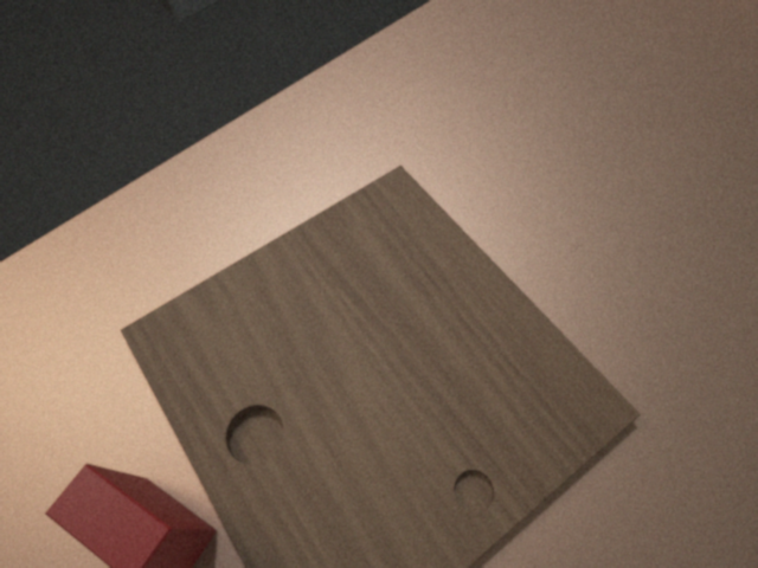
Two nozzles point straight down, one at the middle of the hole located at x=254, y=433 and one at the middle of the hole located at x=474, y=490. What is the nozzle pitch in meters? About 0.10 m.
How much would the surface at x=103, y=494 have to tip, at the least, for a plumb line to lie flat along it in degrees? About 90 degrees.
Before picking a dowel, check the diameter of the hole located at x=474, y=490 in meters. About 0.02 m.
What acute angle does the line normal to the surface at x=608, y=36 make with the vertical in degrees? About 0 degrees.
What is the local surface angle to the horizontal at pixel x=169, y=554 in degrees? About 90 degrees.
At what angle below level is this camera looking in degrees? About 63 degrees.
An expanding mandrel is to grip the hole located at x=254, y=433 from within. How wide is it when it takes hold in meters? About 0.03 m.
